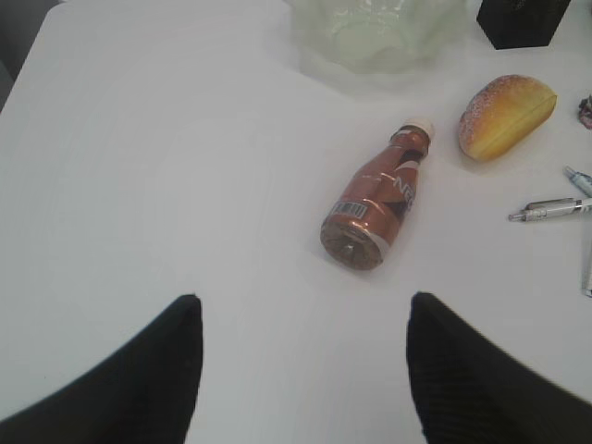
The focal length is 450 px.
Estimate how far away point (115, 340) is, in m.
0.35
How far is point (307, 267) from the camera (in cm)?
39.3
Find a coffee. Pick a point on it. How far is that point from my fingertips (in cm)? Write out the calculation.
Where the fingertips would meet: at (305, 326), depth ~ 12.0 cm
Coffee: at (375, 204), depth ~ 36.2 cm
Forward = object depth - fingertip depth = 36.2 - 12.0 = 24.2 cm
Right of the fingertips ~ 6.0 cm
Down from the fingertips ~ -3.3 cm
Total distance = sqrt(forward**2 + right**2 + down**2) = sqrt(24.2**2 + 6.0**2 + (-3.3)**2) = 25.2 cm
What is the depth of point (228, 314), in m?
0.37
